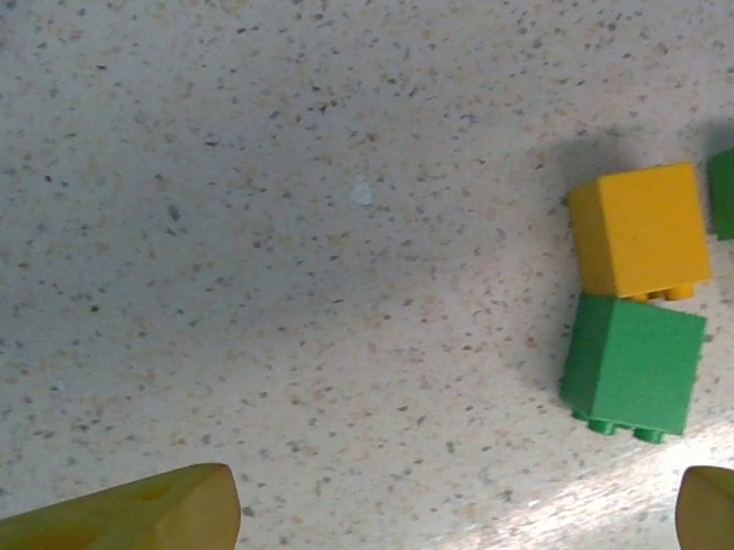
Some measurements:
Query: If your eyes travel down the frame, which of the green lego located at (634, 350) or the yellow lego located at (637, 219) is the final one they meet?
Result: The green lego
Query: Which vertical rule-of-thirds line is the yellow lego located at (637, 219) farther from: left or right?
Result: Left
Query: Scanning the photo from top to bottom, which of the green lego located at (634, 350) or the yellow lego located at (637, 219) would you reach last?
Result: The green lego
Query: To get rid of the yellow lego located at (637, 219) with a single half-width crop, which side should I cut away, left or right?
Result: Right
